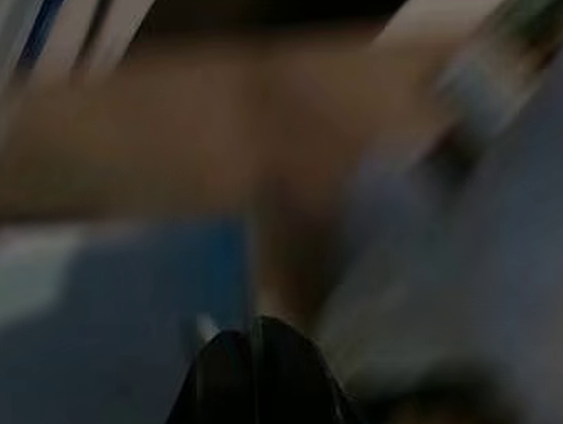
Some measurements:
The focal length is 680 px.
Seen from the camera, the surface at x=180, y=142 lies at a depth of 10 inches.
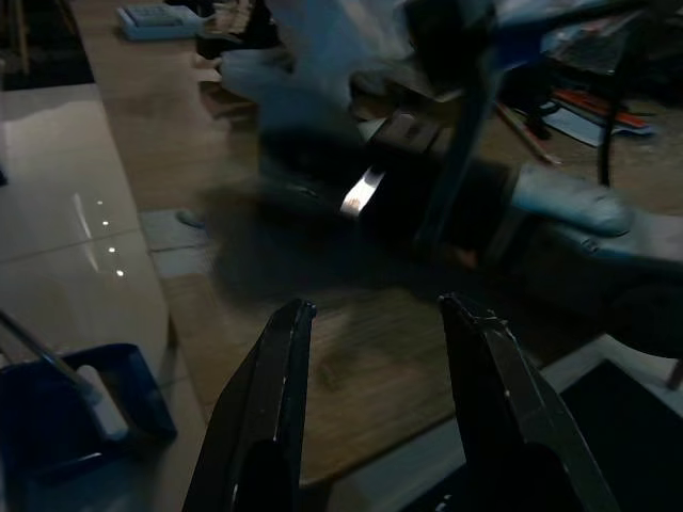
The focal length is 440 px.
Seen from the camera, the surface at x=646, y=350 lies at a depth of 8 inches.
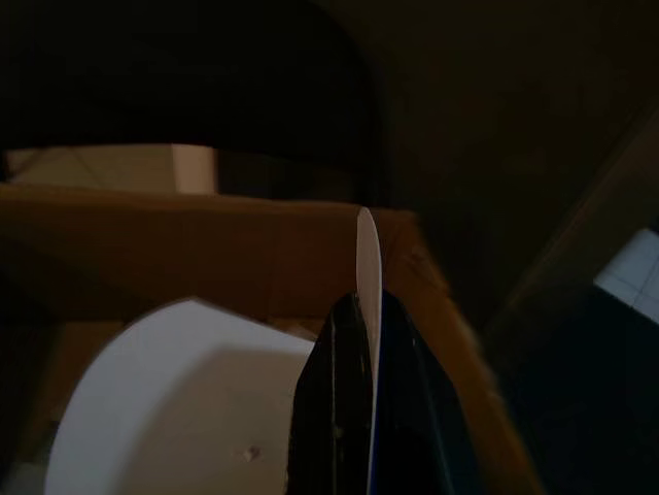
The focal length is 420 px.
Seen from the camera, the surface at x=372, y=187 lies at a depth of 20 inches.
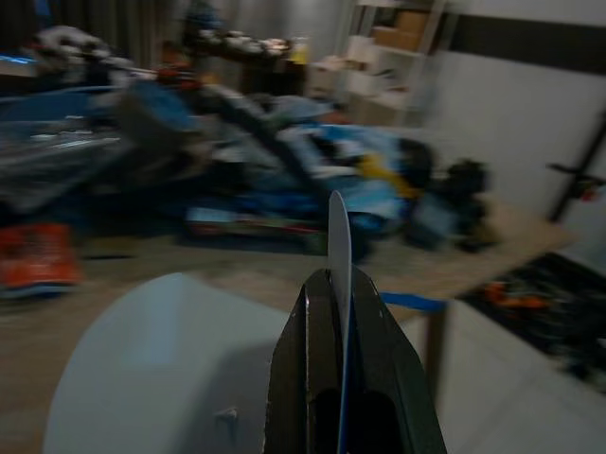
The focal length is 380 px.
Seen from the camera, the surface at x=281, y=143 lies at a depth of 16 inches.
